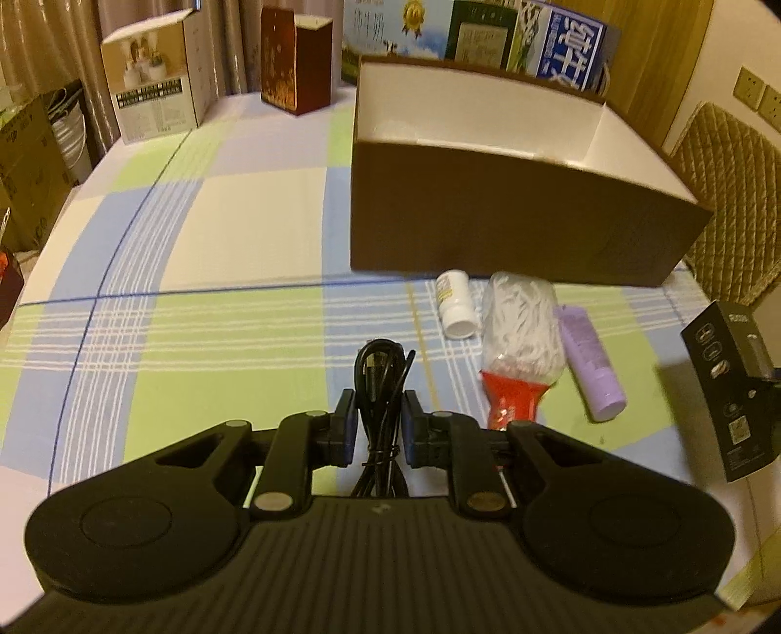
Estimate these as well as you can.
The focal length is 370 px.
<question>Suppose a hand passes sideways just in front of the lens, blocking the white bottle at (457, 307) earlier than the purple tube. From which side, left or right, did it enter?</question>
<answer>left</answer>
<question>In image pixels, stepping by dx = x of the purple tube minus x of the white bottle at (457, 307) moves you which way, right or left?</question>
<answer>right</answer>
